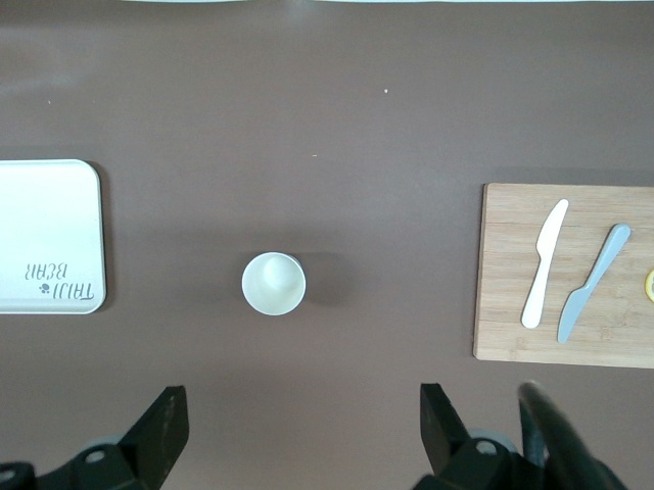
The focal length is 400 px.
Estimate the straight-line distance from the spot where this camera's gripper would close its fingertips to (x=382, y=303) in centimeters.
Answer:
39.3

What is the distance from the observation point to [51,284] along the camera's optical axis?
0.571 meters

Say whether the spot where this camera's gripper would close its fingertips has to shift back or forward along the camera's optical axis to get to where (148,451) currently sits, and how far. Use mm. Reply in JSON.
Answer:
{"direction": "back", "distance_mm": 46}

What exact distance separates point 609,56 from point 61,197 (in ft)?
2.496

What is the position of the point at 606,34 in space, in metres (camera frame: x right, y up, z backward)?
(0.352, 0.270, -0.498)

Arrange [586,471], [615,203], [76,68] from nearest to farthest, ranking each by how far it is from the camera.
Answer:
[586,471]
[615,203]
[76,68]

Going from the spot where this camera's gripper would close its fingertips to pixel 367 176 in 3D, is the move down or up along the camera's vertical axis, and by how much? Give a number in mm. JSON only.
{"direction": "up", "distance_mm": 155}

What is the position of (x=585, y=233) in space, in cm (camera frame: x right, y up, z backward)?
(33.2, 1.7, -50.9)

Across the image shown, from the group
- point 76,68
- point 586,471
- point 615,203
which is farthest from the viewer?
point 76,68

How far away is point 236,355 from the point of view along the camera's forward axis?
0.567 meters

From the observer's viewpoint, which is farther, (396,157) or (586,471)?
(396,157)

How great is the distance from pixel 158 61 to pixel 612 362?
73.6 centimetres

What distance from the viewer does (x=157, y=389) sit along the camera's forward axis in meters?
0.579

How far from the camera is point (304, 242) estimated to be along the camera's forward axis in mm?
547

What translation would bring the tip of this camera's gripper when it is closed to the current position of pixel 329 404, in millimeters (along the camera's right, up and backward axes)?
(11, -167, -401)

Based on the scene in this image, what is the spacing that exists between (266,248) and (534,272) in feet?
1.185

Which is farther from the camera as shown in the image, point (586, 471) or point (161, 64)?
point (161, 64)

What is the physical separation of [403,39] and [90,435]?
0.726 meters

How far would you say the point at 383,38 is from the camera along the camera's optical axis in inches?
20.28

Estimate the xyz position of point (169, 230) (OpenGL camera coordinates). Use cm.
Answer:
(-22.6, 2.3, -55.7)

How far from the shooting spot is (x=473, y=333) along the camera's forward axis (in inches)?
21.35

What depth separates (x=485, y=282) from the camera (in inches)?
20.64

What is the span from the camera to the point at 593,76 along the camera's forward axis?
50.3cm

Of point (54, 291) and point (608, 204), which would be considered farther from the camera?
point (54, 291)

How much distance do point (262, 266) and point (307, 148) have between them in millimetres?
170

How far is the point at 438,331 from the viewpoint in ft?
1.788

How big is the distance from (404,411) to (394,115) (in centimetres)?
41.0
